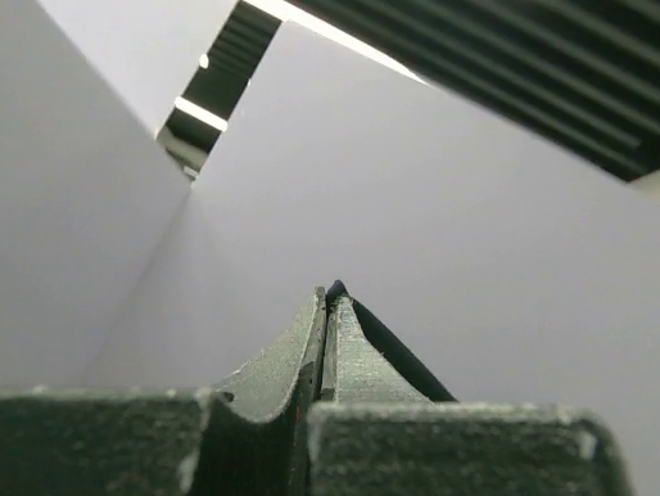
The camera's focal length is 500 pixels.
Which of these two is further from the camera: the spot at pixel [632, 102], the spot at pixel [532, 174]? The spot at pixel [632, 102]
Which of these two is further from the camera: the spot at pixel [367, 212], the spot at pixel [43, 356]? The spot at pixel [367, 212]
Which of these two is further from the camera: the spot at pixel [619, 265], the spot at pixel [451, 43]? The spot at pixel [451, 43]
